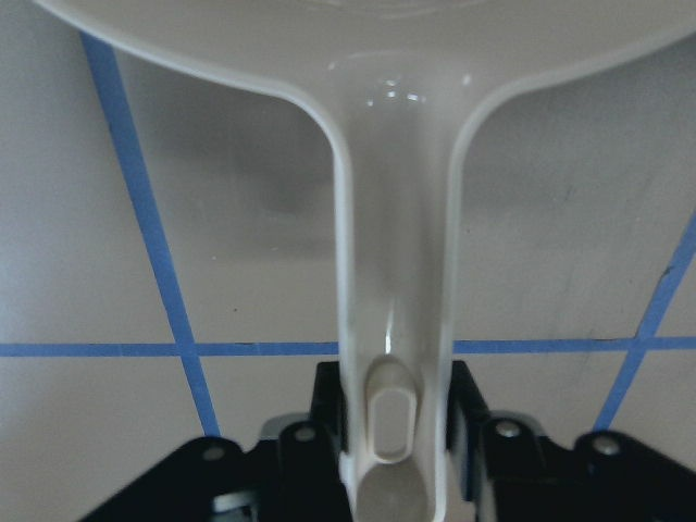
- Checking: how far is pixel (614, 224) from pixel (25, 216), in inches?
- My estimate is 9.9 inches.
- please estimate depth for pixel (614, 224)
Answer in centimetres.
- Roughly 22.0 centimetres from the viewpoint.
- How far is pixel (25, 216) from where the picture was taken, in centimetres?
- The depth is 21.3 centimetres.
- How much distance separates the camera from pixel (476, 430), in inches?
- Close to 4.5 inches.
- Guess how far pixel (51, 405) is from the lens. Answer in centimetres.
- Its depth is about 28.9 centimetres.
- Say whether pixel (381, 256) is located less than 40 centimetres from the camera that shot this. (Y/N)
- Y
